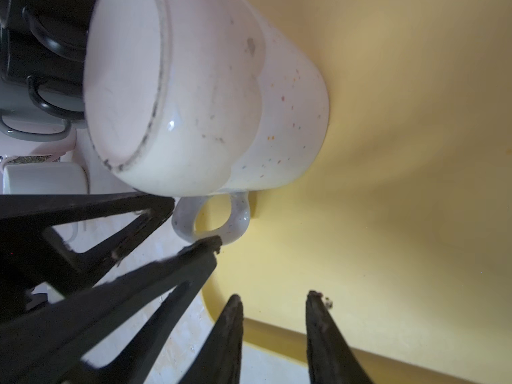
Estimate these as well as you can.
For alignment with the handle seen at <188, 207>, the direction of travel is left.
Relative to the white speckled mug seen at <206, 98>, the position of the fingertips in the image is lower.
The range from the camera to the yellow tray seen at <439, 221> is 10.2cm.
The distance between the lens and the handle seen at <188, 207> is 12.5cm.
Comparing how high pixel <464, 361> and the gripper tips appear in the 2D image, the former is lower.
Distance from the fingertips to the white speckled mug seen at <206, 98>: 7.9cm.
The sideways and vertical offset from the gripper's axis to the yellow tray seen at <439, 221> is 7.7cm to the right and 2.4cm up.
